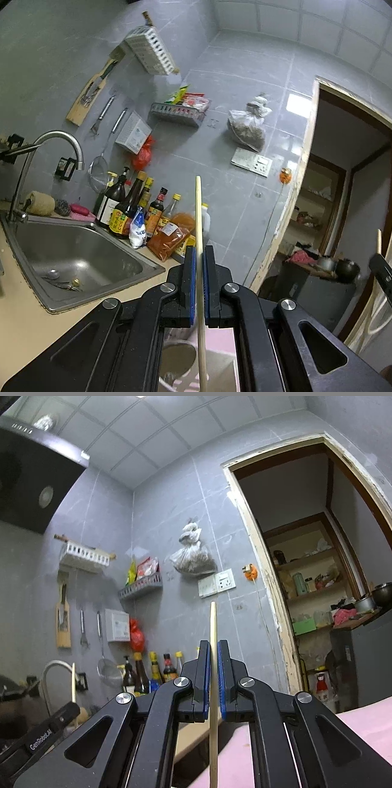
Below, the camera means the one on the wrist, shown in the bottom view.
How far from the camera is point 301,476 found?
1.29 meters

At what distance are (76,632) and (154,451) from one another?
4.182ft

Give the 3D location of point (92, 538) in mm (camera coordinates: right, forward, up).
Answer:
(-599, 914, 303)

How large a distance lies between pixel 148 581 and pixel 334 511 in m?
1.90

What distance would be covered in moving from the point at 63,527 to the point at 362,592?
239.2 cm

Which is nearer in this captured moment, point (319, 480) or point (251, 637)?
point (251, 637)

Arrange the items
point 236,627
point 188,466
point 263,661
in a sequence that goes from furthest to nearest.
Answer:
point 188,466
point 236,627
point 263,661

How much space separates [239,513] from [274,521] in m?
1.36

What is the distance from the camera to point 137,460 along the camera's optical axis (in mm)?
1089

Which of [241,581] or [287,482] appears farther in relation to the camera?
[287,482]

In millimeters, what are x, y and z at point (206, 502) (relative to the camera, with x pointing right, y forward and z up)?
(47, 932, 487)

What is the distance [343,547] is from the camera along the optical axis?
1440 mm

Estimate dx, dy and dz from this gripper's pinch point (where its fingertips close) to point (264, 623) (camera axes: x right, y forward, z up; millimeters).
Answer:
(253, 549, -83)

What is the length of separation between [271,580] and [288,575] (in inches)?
52.94

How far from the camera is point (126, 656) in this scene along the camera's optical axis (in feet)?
2.54

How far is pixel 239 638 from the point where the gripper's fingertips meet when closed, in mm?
625

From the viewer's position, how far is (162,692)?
0.07 metres

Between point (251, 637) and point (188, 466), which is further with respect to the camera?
point (188, 466)

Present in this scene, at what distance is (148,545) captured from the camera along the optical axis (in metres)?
1.10

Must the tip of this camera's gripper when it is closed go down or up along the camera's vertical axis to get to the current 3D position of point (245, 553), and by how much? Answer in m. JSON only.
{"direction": "up", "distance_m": 0.207}

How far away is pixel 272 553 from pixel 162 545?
146.2 cm

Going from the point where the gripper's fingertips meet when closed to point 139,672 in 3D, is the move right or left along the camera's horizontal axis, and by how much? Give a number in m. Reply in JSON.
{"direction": "left", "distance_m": 0.251}

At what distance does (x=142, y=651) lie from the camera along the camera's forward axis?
92.5 centimetres

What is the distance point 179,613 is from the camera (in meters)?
0.88

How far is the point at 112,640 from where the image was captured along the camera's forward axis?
0.80 meters

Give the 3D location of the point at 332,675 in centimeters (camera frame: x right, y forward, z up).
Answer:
(115.8, 115.5, -71.7)

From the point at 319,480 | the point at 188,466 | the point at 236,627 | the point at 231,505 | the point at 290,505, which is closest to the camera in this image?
the point at 236,627
